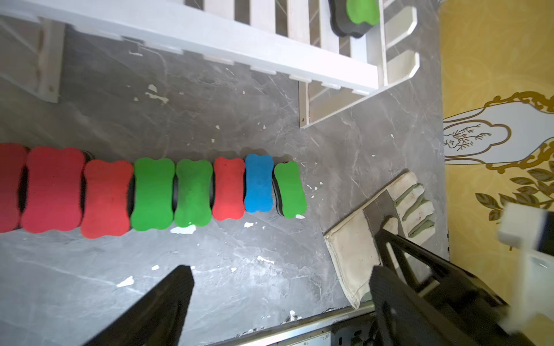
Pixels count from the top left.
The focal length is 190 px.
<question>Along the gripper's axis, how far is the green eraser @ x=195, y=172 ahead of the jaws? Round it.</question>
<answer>13cm</answer>
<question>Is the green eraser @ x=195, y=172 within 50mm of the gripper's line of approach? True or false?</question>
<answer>false</answer>
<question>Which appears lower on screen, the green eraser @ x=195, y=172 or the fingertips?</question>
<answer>the fingertips</answer>
